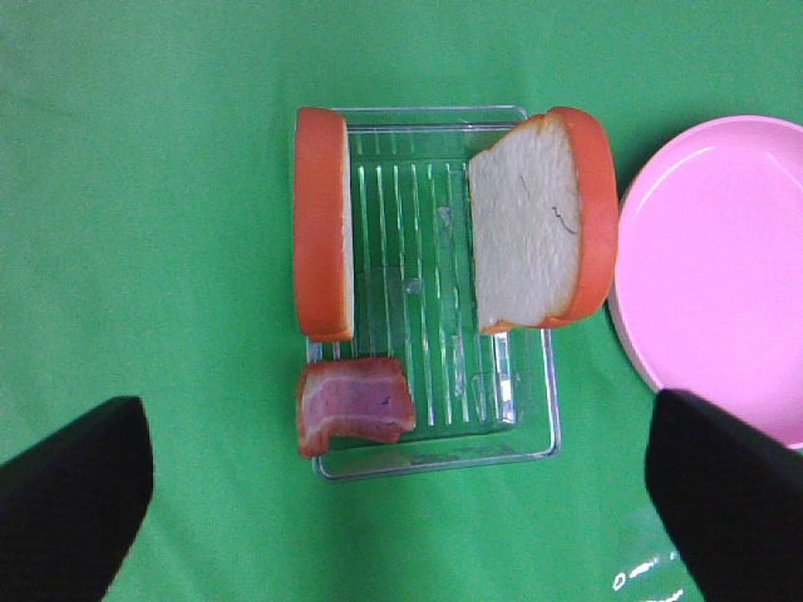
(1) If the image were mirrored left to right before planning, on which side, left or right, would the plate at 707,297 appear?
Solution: left
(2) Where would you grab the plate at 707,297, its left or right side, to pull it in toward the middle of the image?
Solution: left
